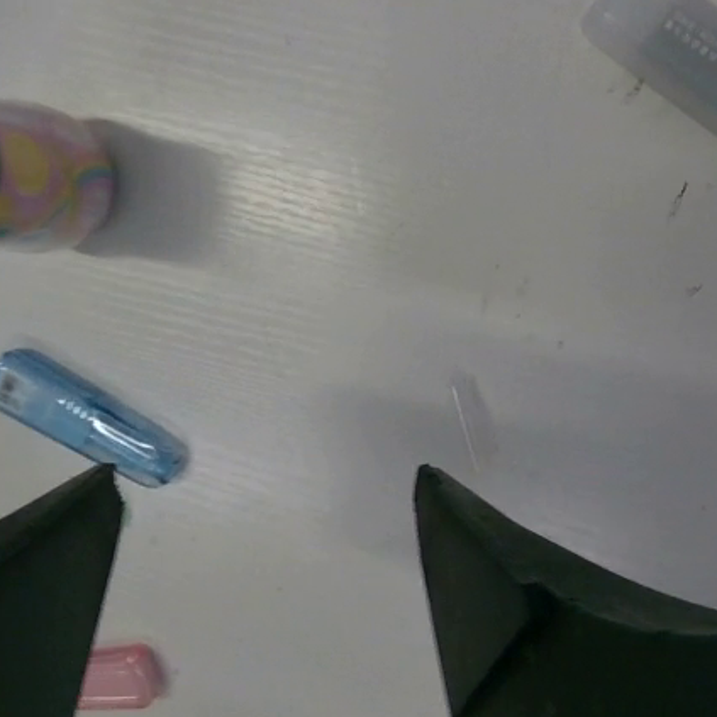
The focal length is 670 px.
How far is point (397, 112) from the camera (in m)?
0.22
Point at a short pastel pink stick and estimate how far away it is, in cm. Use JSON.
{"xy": [124, 678], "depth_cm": 28.8}
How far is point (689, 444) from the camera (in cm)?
21.8
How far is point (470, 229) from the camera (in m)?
0.22
